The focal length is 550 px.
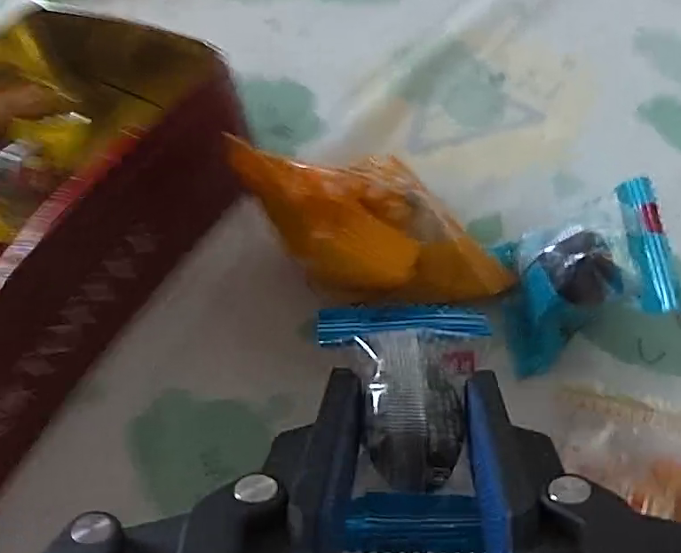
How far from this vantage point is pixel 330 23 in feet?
0.837

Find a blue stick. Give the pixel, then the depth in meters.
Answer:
(651, 248), 0.124 meters

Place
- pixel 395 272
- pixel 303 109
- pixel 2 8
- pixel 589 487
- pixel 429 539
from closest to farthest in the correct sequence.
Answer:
pixel 589 487 → pixel 429 539 → pixel 395 272 → pixel 303 109 → pixel 2 8

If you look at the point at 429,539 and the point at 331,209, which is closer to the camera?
the point at 429,539

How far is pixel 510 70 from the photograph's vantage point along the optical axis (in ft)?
0.704

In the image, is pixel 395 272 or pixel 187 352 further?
pixel 187 352

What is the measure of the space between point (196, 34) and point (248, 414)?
215 millimetres

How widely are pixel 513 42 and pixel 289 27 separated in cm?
11.3

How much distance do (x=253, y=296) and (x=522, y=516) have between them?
11.8 centimetres

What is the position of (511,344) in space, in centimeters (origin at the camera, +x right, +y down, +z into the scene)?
(4.8, 2.0, 14.8)

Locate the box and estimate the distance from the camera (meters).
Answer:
(3, 364), 0.132 meters

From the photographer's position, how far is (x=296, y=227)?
5.84 inches

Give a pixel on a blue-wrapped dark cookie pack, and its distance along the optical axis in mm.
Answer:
[407, 391], 113 mm

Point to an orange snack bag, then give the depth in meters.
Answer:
(367, 231), 0.139 meters

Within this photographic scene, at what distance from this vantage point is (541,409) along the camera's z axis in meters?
0.136

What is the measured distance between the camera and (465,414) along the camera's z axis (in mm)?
110

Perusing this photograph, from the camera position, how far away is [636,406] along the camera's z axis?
124mm

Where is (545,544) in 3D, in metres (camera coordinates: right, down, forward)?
(0.029, 0.040, 0.069)

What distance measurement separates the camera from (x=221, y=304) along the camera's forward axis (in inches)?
6.78

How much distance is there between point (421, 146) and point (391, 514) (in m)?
0.136

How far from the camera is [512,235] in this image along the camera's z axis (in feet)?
0.553
